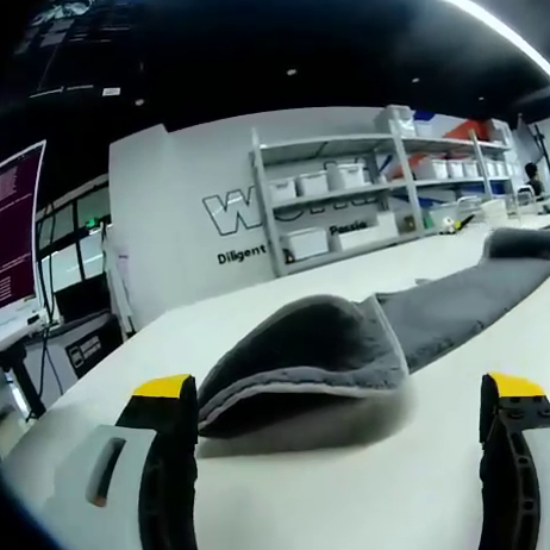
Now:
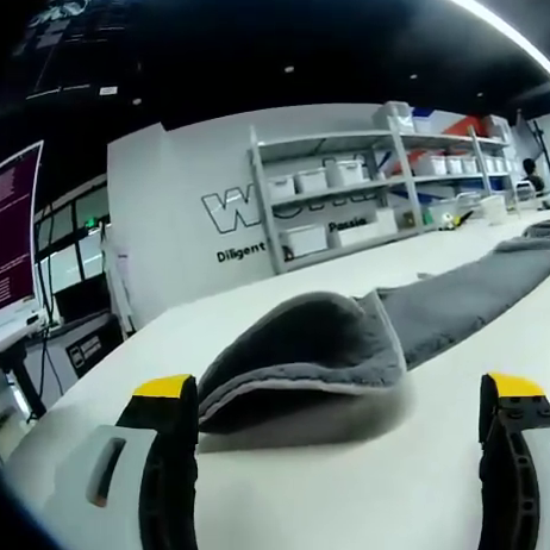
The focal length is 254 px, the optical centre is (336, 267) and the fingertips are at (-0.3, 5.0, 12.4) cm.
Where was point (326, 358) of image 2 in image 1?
[328, 362]
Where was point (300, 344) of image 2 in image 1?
[303, 348]
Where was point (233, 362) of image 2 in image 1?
[235, 366]
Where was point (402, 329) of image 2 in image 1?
[402, 333]
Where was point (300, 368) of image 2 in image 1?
[303, 372]
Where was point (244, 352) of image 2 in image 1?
[245, 356]
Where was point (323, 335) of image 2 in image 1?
[326, 337]
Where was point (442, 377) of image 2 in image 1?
[443, 380]
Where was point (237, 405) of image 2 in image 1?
[239, 409]
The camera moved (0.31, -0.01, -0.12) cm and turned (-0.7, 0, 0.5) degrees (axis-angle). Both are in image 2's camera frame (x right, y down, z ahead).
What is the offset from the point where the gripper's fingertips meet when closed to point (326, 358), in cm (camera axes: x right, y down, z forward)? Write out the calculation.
Match in image 1: (328, 362)
Lens distortion: small
With the camera's turn undone = (328, 362) rotated by (0.7, 0, -0.5) degrees = (329, 359)
Disparity in x = 329 − 326 = 3 px, too small to triangulate
Depth ≈ 19.0 cm
Right of the camera ≈ -0.8 cm
Down from the camera ≈ 7.2 cm
Offset = (right, down, depth) − fingertips = (-0.8, 7.2, 19.0) − (-0.3, 5.0, 12.4) = (-0.5, 2.2, 6.6) cm
Between the fingers? no
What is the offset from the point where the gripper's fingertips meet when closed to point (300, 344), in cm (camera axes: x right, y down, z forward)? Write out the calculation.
Match in image 1: (303, 348)
Lens distortion: small
With the camera's turn undone = (303, 348) rotated by (0.7, 0, -0.5) degrees = (304, 345)
Disparity in x = 304 − 300 = 4 px, too small to triangulate
Depth ≈ 18.0 cm
Right of the camera ≈ -2.7 cm
Down from the camera ≈ 5.7 cm
Offset = (right, down, depth) − fingertips = (-2.7, 5.7, 18.0) − (-0.3, 5.0, 12.4) = (-2.4, 0.7, 5.6) cm
Between the fingers? no
